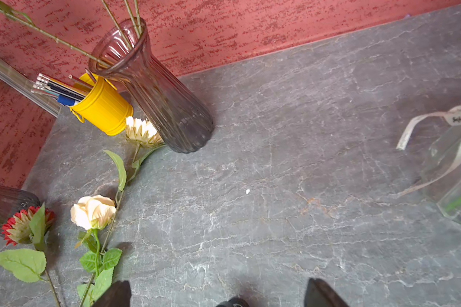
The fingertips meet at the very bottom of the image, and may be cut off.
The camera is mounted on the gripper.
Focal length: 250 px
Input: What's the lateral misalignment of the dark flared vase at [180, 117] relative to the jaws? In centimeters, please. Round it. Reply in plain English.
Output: The lateral offset of the dark flared vase at [180, 117] from the gripper fingertips is 6 centimetres to the left.
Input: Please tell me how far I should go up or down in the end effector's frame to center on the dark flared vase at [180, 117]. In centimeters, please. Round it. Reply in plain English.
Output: The TCP, moving up or down in gripper coordinates to center on the dark flared vase at [180, 117], needs to go 5 centimetres down.
